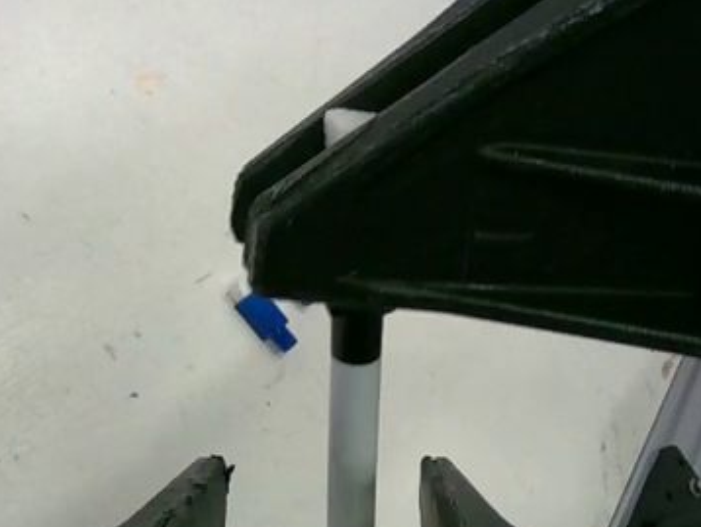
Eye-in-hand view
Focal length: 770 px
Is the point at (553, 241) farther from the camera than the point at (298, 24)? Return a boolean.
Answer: False
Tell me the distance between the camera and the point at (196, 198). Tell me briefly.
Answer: Roughly 383 millimeters from the viewpoint.
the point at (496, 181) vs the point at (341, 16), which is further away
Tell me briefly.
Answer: Farther: the point at (341, 16)
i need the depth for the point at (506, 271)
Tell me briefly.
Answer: I'd estimate 113 millimeters.
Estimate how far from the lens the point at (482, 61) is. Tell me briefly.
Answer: Approximately 103 millimeters.
